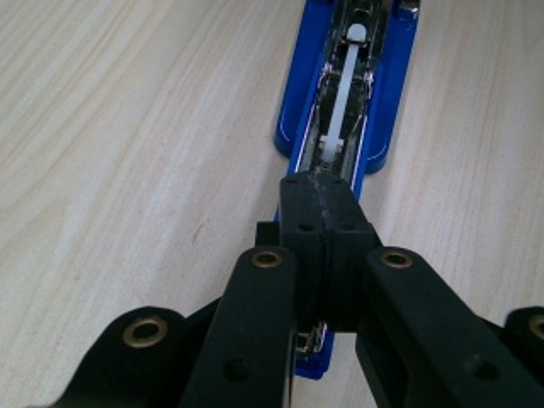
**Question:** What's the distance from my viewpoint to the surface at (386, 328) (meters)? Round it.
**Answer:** 0.07 m or so.

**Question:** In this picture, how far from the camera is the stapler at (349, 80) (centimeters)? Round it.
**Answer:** 14 cm from the camera.

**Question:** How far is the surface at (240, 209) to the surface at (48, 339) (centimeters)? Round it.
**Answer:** Somewhere around 8 cm.

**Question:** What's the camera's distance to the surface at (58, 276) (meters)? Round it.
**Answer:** I'd estimate 0.14 m.

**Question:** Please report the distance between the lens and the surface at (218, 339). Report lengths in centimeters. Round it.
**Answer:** 6 cm from the camera.

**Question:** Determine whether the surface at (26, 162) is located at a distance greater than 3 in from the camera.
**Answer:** yes

